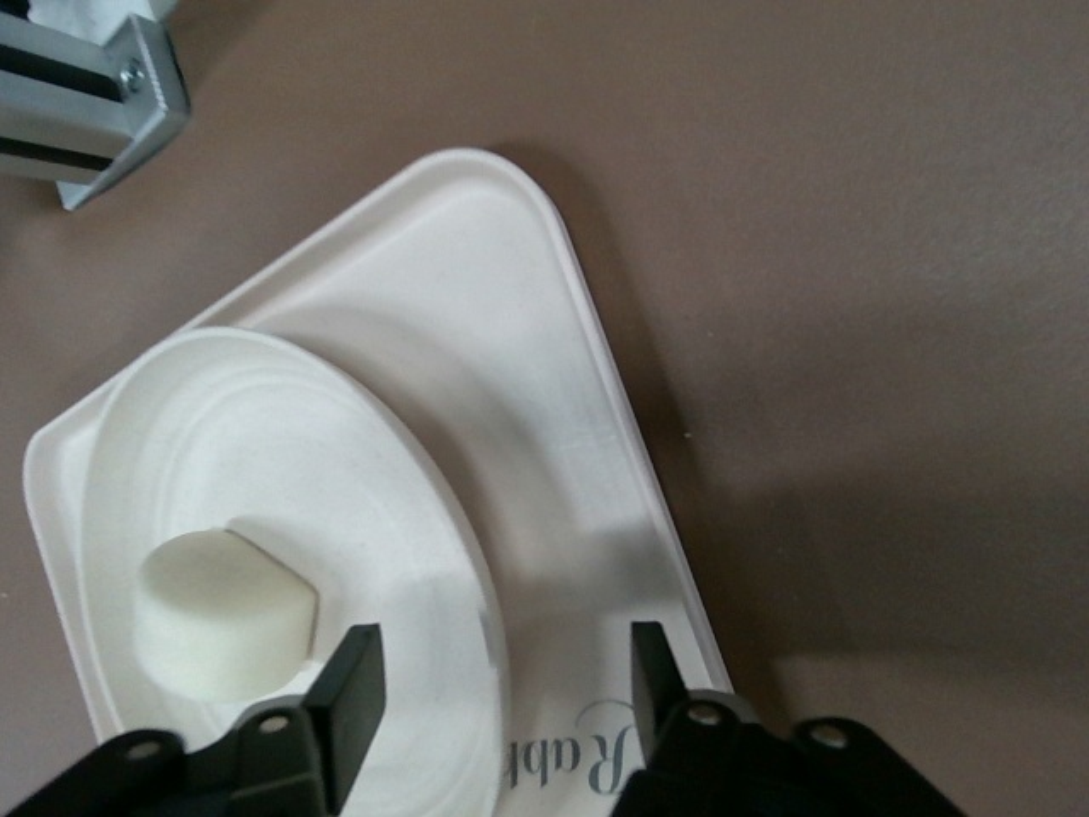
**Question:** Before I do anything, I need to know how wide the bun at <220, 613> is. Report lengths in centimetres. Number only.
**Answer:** 5.4

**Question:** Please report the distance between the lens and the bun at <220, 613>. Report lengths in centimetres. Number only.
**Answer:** 20.2

